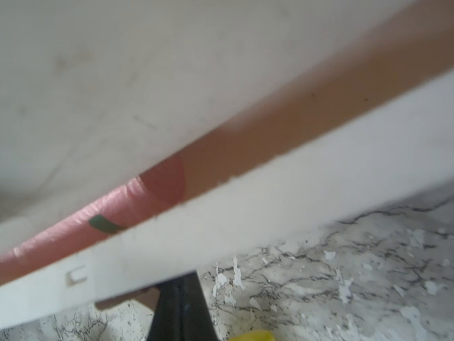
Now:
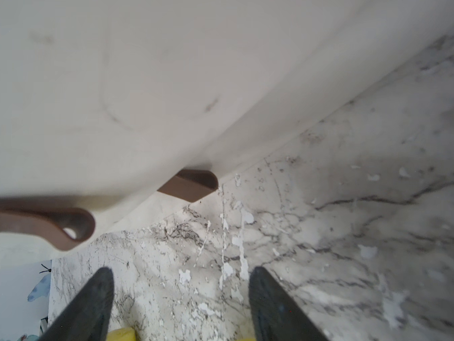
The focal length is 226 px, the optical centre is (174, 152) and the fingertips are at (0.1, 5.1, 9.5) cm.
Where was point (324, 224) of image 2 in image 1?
[301, 238]
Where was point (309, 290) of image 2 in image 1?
[291, 286]
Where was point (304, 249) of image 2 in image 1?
[287, 257]
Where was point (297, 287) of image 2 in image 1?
[282, 286]
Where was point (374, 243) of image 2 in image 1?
[333, 249]
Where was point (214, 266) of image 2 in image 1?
[208, 278]
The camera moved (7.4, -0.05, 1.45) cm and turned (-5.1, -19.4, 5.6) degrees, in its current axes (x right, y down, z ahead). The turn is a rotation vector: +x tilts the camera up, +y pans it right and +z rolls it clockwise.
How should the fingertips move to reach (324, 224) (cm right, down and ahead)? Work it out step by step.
In image 1: (301, 238)
Lens distortion: small
With the camera's turn undone = (301, 238) rotated by (5.1, 19.4, -5.6) degrees = (434, 218)
Disparity in x = 434 - 324 = 110 px
Pixels from centre = 434 - 174 = 260 px
Depth = (focal length × move right - pixels from centre × move ahead) / disparity = (226 × 7.4 - 260 × 1.45) / 110 = (1672.4 - 377) / 110 = 1295.4 / 110 = 11.8 cm
Right of the camera ≈ 7.9 cm
Down from the camera ≈ 3.5 cm
From the fingertips = (right, down, depth) - fingertips = (7.9, 3.5, 11.8) - (0.1, 5.1, 9.5) = (7.8, -1.6, 2.3) cm
Would closing now pinch that exact spot? no
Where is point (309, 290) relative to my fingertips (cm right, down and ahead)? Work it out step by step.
In image 1: (291, 286)
Lens distortion: small
With the camera's turn undone = (291, 286) rotated by (5.1, 19.4, -5.6) degrees = (420, 276)
Disparity in x = 420 - 309 = 111 px
Pixels from centre = 420 - 174 = 246 px
Depth = (focal length × move right - pixels from centre × move ahead) / disparity = (226 × 7.4 - 246 × 1.45) / 111 = (1672.4 - 356.7) / 111 = 1315.7 / 111 = 11.9 cm
Right of the camera ≈ 7.2 cm
Down from the camera ≈ 6.8 cm
From the fingertips = (right, down, depth) - fingertips = (7.2, 6.8, 11.9) - (0.1, 5.1, 9.5) = (7.1, 1.7, 2.4) cm
Would closing now pinch that exact spot? no
